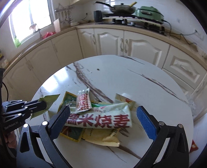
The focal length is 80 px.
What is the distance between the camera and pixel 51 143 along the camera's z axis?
3.9cm

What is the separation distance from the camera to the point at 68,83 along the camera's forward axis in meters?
0.256

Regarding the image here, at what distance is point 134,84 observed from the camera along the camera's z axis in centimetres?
22.9

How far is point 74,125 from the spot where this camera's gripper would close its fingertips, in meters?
0.075

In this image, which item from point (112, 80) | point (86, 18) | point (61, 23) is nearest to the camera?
point (112, 80)

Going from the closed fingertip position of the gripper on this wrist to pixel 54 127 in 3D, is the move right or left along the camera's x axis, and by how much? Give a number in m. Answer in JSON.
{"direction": "left", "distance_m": 0.051}

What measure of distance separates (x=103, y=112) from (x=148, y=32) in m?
0.626

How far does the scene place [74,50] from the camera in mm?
1184

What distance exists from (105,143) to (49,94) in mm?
229

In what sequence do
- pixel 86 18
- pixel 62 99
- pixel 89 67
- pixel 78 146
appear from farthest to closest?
pixel 86 18 → pixel 89 67 → pixel 62 99 → pixel 78 146

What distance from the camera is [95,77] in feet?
0.859

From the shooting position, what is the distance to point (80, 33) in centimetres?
98.7

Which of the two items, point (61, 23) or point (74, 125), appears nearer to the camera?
point (74, 125)

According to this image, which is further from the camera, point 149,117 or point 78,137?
point 78,137

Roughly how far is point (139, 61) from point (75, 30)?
1149mm

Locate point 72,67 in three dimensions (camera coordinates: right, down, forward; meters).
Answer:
(-0.123, -0.065, 0.314)

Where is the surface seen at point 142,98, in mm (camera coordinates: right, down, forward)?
(106, 40, 195)

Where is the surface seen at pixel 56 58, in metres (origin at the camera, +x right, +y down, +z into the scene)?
(-0.694, -0.370, 1.011)

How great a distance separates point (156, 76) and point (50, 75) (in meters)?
1.310

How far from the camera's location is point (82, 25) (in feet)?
2.835

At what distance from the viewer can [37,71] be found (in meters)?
0.863

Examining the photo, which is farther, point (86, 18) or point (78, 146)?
point (86, 18)

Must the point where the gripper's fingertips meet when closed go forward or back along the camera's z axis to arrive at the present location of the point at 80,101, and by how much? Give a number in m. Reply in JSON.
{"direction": "forward", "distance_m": 0.061}

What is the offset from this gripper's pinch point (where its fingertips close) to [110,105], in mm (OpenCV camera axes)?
(17, 11, 40)

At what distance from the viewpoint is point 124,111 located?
0.498 feet

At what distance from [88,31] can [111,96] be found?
3.229 ft

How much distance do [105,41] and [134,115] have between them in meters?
0.838
